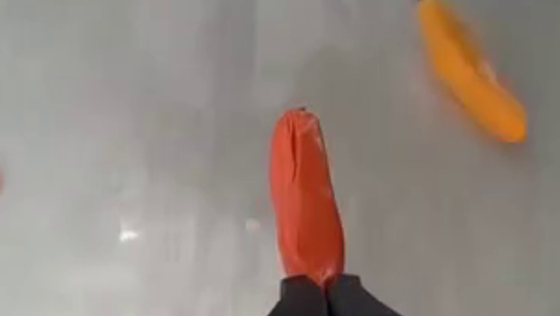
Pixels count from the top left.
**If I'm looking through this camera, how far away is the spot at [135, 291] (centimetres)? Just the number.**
17.4

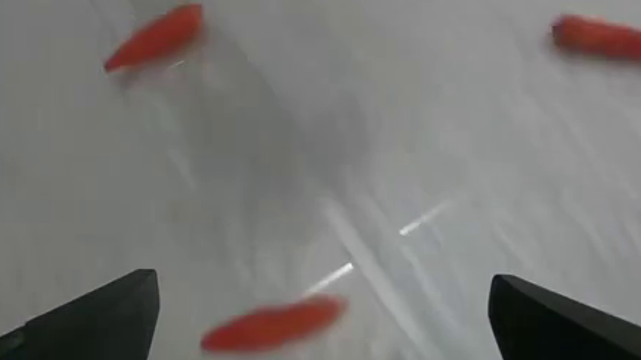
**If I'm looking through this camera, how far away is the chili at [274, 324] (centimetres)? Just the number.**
18.5

